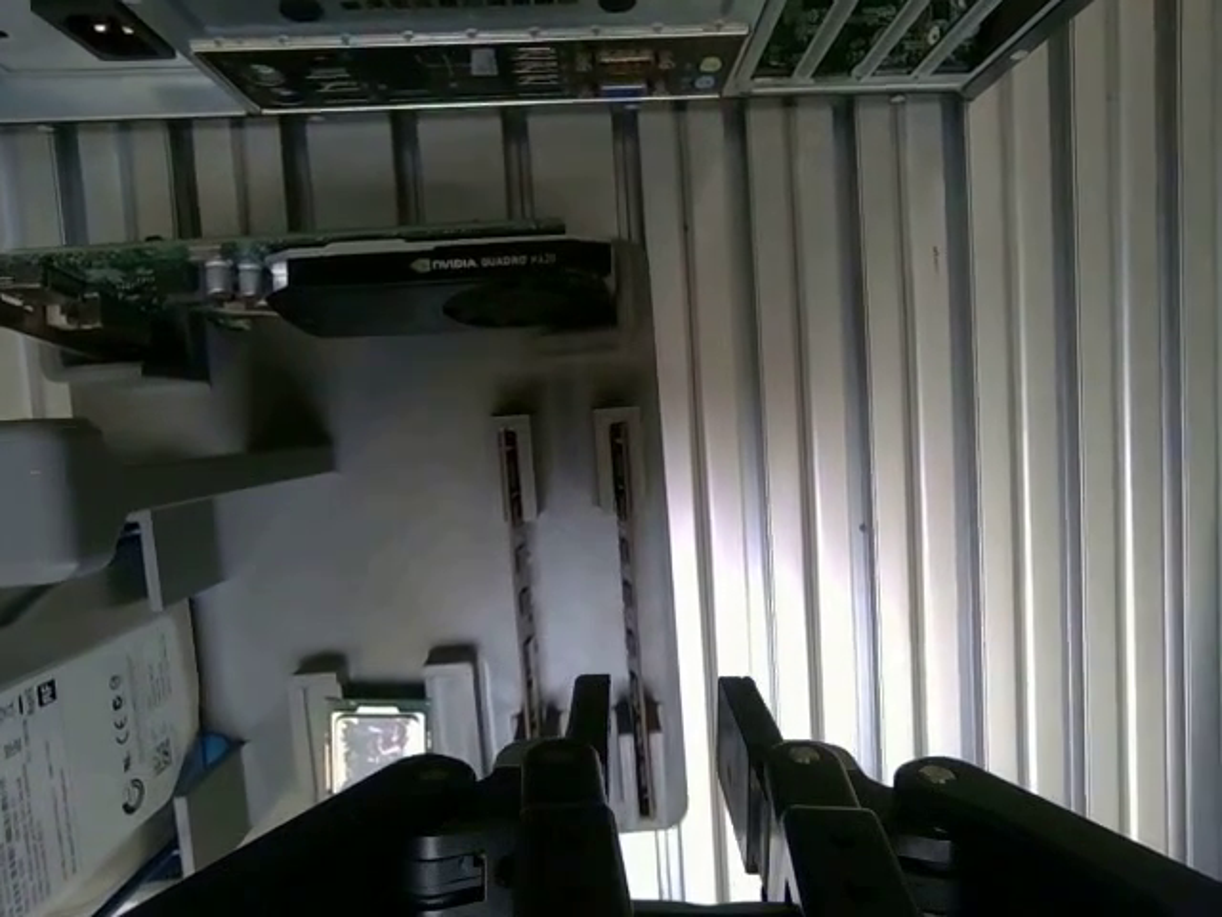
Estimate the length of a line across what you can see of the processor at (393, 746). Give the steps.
Actual span: about 3.4 cm
Edges: (331, 746), (428, 746)
Span in pixels = 428 - 331 = 97 px
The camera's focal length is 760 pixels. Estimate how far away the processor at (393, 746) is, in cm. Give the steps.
Distance = focal length * actual span / span in pixels = 760 * 3.4 / 97 = 26.6 cm
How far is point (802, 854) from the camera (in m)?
0.085
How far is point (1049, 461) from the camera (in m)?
0.280
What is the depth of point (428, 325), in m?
0.244
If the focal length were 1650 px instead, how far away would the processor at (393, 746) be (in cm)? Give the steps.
Distance = focal length * actual span / span in pixels = 1650 * 3.4 / 97 = 57.8 cm
